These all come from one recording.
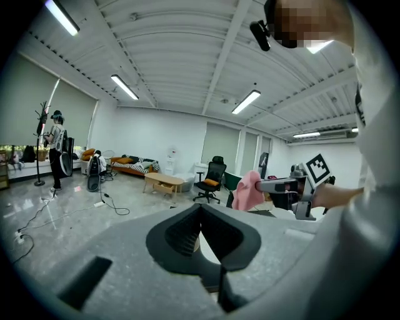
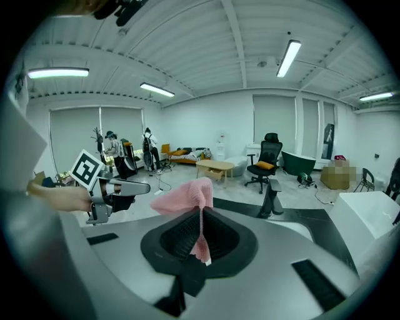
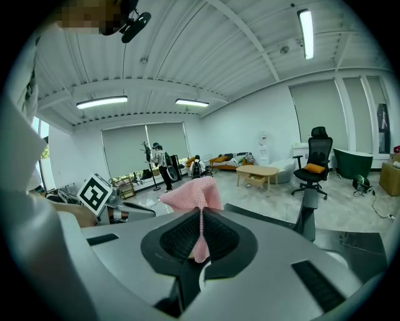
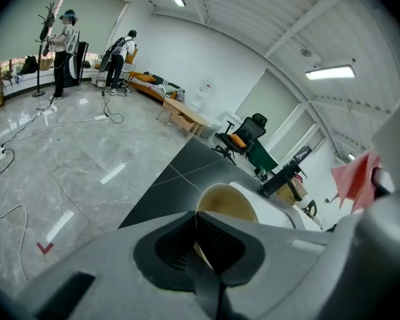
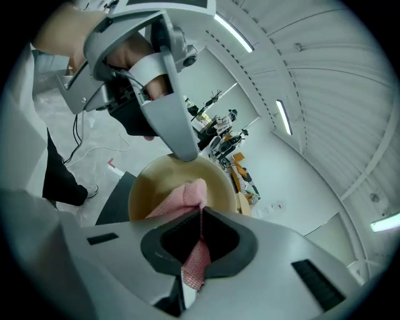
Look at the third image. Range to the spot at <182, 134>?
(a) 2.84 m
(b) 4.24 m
(b) 4.24 m
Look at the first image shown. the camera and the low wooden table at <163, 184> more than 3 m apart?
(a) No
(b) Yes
(a) No
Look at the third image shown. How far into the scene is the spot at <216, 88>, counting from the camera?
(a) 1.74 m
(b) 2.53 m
(b) 2.53 m
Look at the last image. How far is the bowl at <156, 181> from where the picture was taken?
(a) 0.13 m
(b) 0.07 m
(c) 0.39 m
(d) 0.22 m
(a) 0.13 m
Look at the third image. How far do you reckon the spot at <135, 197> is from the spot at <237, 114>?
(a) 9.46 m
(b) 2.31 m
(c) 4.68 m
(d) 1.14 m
(c) 4.68 m
